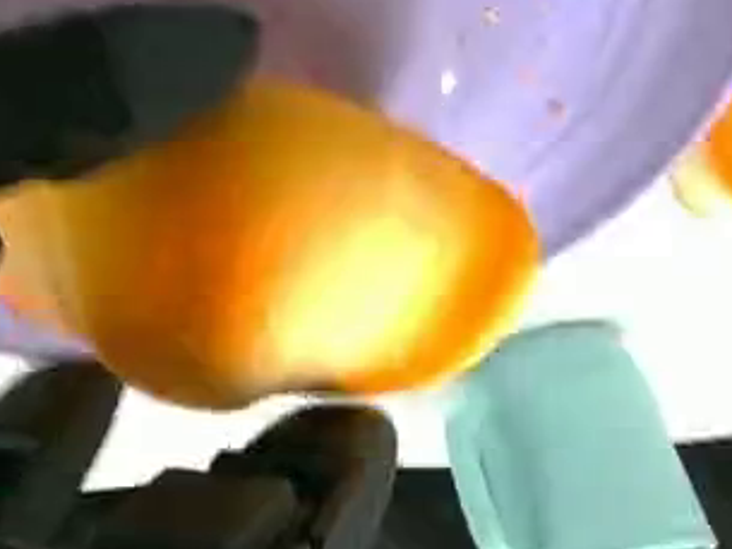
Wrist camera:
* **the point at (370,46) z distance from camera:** 21.7 cm
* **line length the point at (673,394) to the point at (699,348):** 6.4 cm
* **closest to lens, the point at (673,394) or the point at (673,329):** the point at (673,329)
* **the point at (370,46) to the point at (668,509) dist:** 22.8 cm
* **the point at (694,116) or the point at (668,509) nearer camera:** the point at (694,116)
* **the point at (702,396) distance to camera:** 53.4 cm
